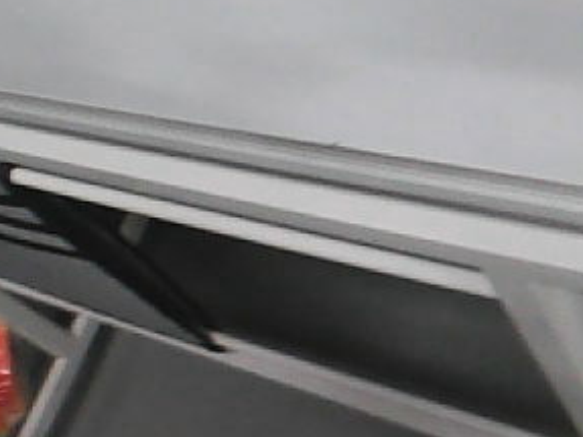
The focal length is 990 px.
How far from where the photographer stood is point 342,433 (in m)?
1.22

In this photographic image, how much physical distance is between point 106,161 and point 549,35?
26.7cm

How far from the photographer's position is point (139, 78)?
1.175 ft

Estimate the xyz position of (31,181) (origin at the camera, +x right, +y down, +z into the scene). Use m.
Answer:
(-0.152, -0.022, 0.570)

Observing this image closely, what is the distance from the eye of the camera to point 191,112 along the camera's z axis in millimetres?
368

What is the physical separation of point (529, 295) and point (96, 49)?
0.19 m

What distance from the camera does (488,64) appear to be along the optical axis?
26.4 cm

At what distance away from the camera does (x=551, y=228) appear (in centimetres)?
35.3

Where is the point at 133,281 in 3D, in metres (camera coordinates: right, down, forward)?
(-0.113, 0.045, 0.701)

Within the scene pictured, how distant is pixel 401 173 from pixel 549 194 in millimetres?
48

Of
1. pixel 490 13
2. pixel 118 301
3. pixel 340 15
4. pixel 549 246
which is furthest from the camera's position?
pixel 118 301

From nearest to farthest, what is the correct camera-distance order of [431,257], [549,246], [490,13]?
1. [490,13]
2. [549,246]
3. [431,257]

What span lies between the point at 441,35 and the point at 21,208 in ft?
1.34

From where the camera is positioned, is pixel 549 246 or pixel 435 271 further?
pixel 435 271

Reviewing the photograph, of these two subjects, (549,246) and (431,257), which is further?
(431,257)

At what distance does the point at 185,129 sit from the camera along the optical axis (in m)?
0.38

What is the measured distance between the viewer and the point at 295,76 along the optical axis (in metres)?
0.31

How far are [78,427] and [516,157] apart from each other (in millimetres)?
1188

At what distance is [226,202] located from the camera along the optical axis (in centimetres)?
43.7

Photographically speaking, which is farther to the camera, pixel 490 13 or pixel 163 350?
pixel 163 350

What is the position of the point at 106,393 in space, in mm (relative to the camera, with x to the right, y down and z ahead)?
(-263, 250, 1394)

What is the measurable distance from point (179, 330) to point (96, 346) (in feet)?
2.19

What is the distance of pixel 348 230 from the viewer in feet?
1.33
